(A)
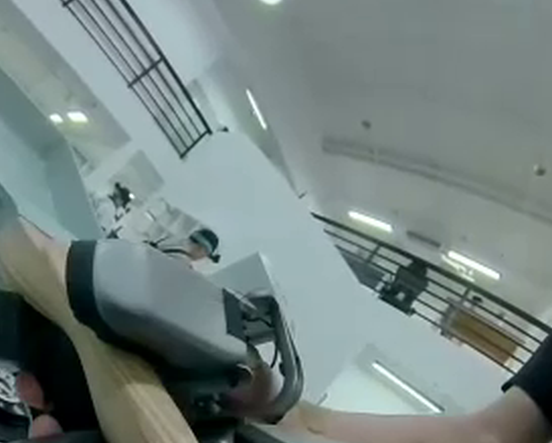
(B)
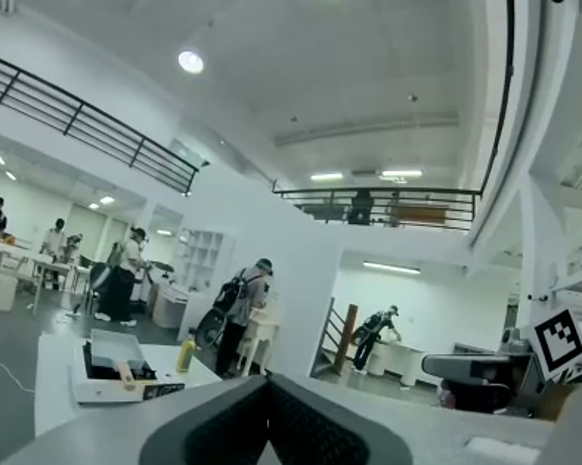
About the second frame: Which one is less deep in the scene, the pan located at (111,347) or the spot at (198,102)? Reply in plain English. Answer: Between the pan located at (111,347) and the spot at (198,102), the one closer to the camera is the pan located at (111,347).
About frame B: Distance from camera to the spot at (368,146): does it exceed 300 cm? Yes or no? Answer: Yes
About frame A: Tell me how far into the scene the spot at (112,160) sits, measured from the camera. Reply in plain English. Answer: Looking through the camera, the spot at (112,160) is about 414 cm away.
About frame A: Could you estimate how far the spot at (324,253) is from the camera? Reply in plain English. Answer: The distance from the camera to the spot at (324,253) comes out to 307 cm.
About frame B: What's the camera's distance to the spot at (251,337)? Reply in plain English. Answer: The spot at (251,337) is at a depth of 249 cm.
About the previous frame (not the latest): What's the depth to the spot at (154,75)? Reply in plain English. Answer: The distance between the lens and the spot at (154,75) is 451 cm.
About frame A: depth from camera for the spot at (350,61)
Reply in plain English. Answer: Seen from the camera, the spot at (350,61) lies at a depth of 551 cm.
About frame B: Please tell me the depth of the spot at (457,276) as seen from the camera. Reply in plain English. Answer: The spot at (457,276) has a depth from the camera of 413 cm.
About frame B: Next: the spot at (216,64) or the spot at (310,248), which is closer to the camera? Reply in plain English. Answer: In the depth comparison of the spot at (216,64) and the spot at (310,248), the closer one is the spot at (310,248).
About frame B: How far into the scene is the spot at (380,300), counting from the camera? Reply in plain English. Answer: The distance from the camera to the spot at (380,300) is 467 cm.
